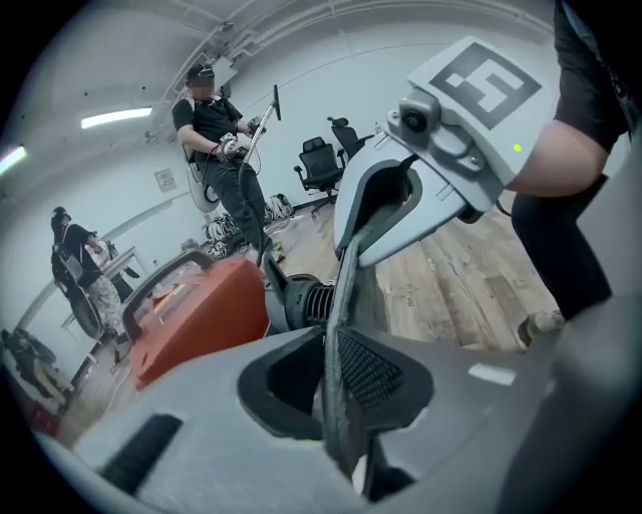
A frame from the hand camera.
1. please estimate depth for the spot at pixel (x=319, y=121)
I'd estimate 1.890 meters.
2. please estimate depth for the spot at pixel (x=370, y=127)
I'd estimate 1.777 meters.
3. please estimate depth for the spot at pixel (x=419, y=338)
I'd estimate 0.398 meters.
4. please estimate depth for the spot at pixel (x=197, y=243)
I'd estimate 3.137 meters.
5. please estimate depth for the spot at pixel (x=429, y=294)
I'd estimate 0.516 meters.
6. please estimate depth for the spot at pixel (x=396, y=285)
I'd estimate 0.617 meters.
